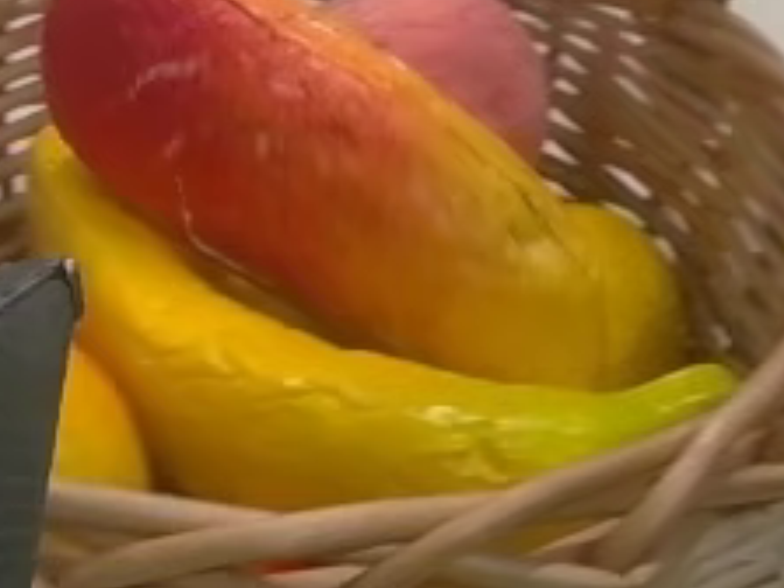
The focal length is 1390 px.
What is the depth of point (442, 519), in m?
0.15
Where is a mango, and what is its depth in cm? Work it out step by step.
Position in the image: (236, 117)
Opposite edges: (283, 296), (418, 79)
Size in the image = √((418 - 283)² + (296 - 79)²) = 256 px
Actual size ≈ 4.5 cm
Distance from the camera = focal length × actual size / size in the image = 1390 × 4.5 / 256 = 24.4 cm
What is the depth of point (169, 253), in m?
0.25
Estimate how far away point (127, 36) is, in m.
0.25
